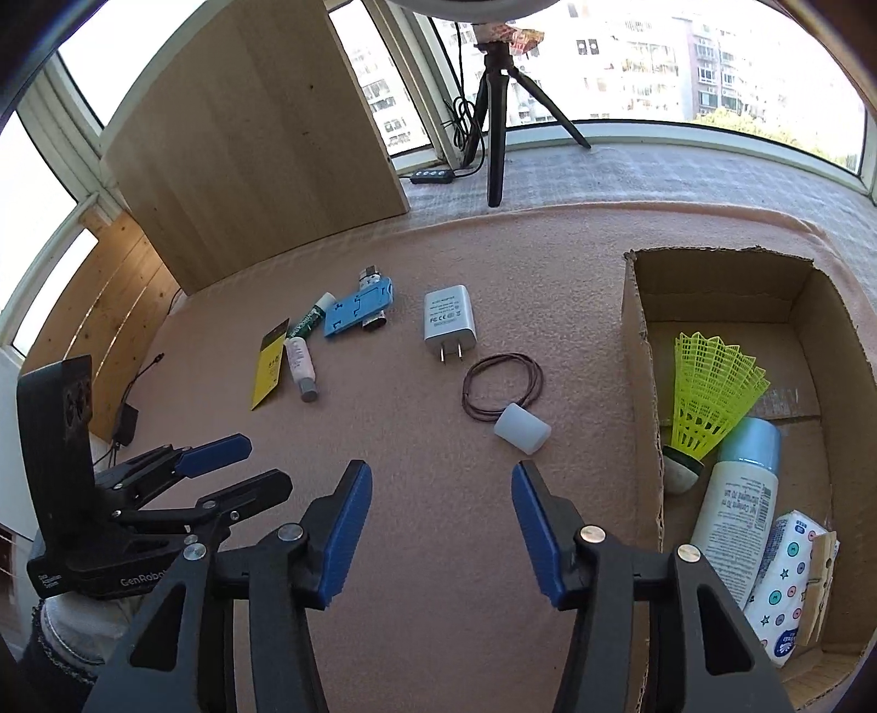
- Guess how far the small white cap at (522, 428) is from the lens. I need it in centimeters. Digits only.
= 19.5
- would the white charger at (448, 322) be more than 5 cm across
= No.
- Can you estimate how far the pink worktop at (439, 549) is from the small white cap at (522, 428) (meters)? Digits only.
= 0.088
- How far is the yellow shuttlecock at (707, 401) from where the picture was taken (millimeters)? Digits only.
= 131
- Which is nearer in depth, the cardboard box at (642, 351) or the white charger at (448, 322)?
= cardboard box
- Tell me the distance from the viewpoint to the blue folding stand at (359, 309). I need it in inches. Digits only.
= 11.7
